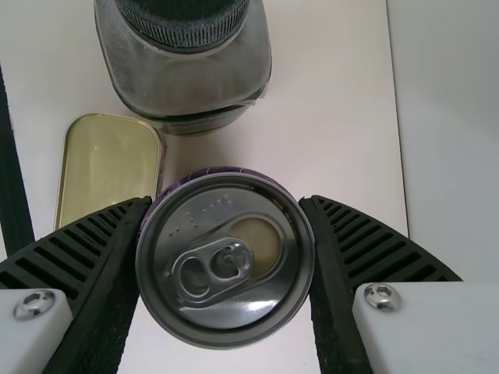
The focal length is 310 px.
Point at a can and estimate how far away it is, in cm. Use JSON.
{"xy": [224, 261], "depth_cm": 9.2}
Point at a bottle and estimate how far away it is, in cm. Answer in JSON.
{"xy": [189, 61], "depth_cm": 10.0}
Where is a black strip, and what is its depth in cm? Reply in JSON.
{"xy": [14, 210], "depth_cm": 21.8}
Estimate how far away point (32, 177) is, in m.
0.219
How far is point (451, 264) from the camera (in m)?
0.238
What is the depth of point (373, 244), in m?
0.088
